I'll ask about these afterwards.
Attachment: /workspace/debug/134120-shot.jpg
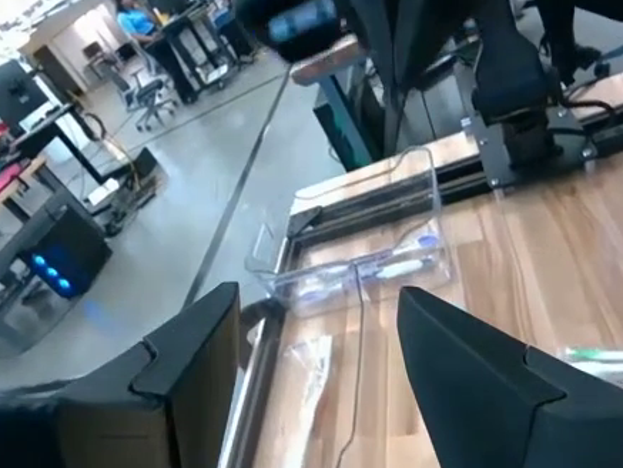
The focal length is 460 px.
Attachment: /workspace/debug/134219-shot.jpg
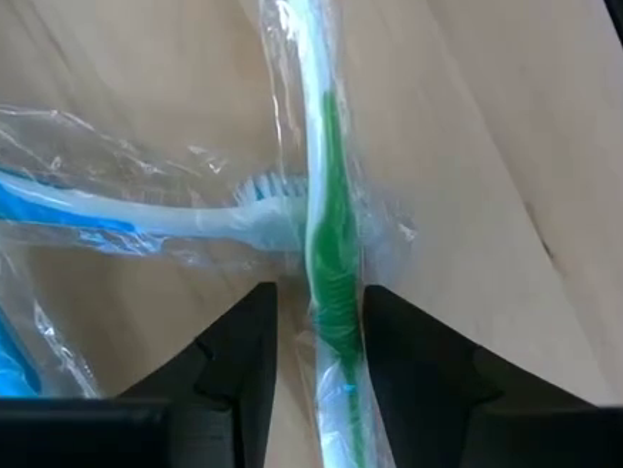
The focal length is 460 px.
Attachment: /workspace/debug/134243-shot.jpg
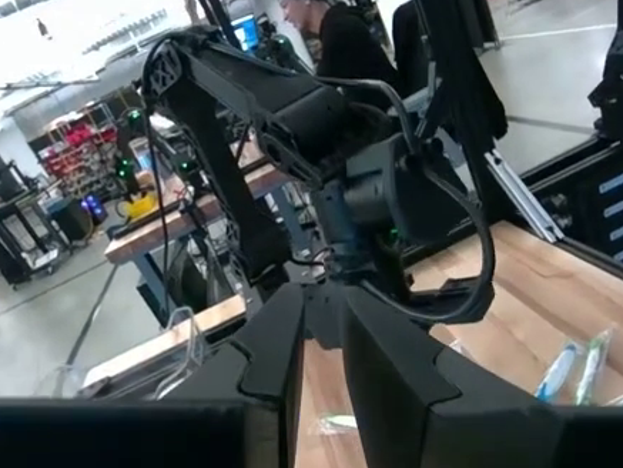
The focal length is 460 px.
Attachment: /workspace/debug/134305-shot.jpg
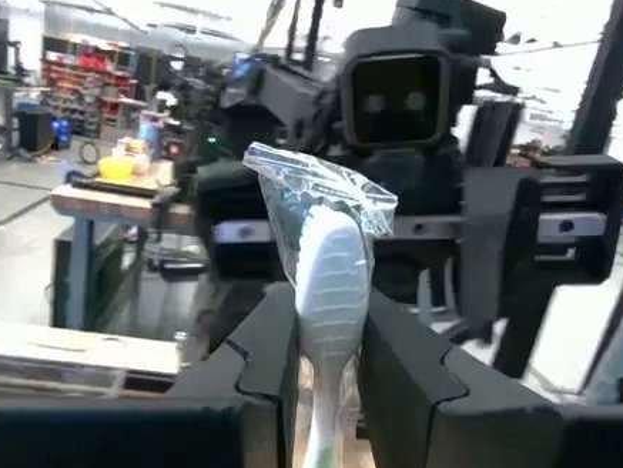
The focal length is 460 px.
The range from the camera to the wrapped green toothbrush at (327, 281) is 0.09 m.
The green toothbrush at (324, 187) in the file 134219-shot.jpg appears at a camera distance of 0.10 m.
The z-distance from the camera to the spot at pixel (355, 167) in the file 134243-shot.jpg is 0.35 m.
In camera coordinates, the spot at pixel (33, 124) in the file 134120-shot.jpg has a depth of 3.81 m.
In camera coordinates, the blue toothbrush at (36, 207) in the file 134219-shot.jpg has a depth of 0.09 m.
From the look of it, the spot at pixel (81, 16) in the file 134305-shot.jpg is 4.86 m from the camera.
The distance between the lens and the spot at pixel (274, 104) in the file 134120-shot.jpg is 4.49 m.
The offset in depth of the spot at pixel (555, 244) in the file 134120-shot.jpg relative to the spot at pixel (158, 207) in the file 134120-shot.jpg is -3.41 m.
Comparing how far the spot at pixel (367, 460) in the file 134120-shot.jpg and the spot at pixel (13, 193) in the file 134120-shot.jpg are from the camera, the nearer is the spot at pixel (367, 460) in the file 134120-shot.jpg.
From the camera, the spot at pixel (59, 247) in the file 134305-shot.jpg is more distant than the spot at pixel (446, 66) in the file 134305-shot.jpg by 1.75 m.
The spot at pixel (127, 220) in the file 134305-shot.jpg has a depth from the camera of 1.48 m.
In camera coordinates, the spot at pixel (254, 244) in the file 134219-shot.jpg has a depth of 0.10 m.
